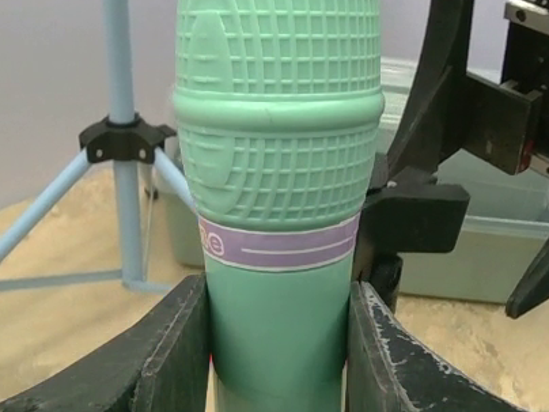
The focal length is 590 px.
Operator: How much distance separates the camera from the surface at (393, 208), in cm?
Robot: Roughly 22.1 cm.
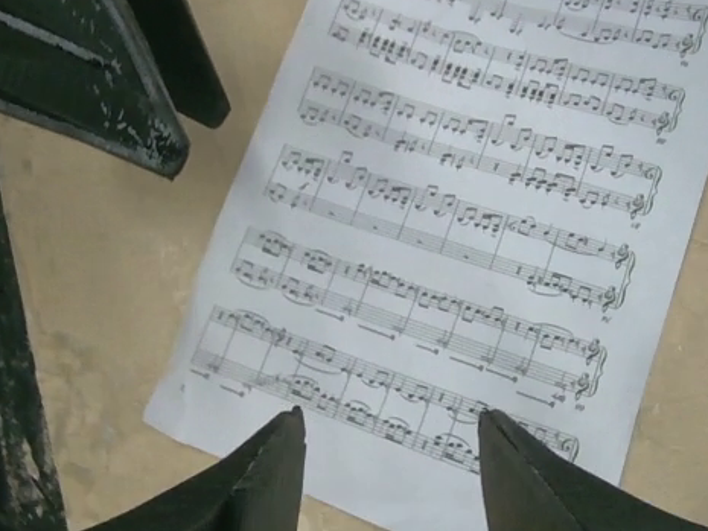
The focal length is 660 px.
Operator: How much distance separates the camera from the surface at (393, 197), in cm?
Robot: Roughly 31.8 cm.
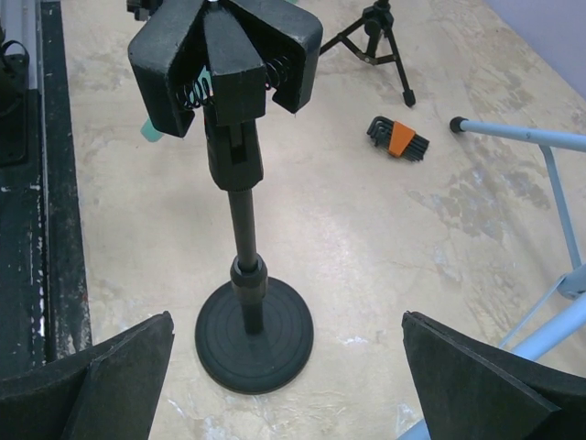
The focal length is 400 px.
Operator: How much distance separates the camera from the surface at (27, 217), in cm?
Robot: Roughly 42.6 cm.
